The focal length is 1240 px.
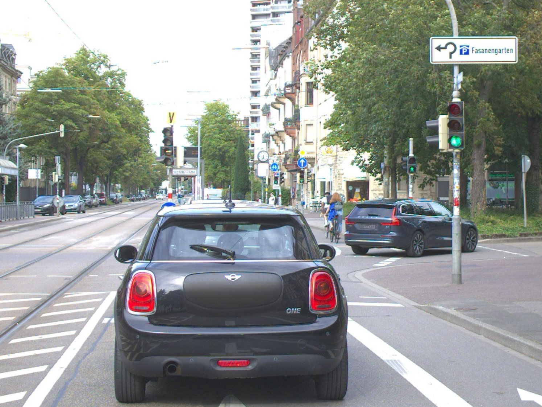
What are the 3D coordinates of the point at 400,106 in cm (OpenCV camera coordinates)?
(462, -345, 4422)

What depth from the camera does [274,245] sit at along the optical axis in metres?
8.86

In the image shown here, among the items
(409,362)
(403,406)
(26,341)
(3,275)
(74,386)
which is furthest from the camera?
(3,275)

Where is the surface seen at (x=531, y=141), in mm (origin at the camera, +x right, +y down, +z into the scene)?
(10157, -2391, 48282)

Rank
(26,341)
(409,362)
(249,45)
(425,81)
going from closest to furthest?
(409,362) → (26,341) → (425,81) → (249,45)

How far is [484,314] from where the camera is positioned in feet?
51.4

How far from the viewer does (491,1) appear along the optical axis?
141ft

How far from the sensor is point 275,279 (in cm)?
837

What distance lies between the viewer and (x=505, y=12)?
40616 millimetres

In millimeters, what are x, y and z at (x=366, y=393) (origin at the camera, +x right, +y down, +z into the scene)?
(743, 1461, 9638)

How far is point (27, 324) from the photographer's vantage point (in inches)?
586

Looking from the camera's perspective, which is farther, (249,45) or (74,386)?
(249,45)

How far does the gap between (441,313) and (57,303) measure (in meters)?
5.59

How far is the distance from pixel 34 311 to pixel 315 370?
8.96 meters

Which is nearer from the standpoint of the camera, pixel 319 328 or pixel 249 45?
pixel 319 328

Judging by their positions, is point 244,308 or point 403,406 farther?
point 403,406

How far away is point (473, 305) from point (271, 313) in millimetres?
9055

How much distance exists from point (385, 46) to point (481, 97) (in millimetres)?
3554

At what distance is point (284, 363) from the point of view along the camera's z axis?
327 inches

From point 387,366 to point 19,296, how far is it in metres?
9.05

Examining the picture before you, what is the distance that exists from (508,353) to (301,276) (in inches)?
181

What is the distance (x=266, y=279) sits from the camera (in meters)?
8.36

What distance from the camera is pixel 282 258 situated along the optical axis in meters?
8.86
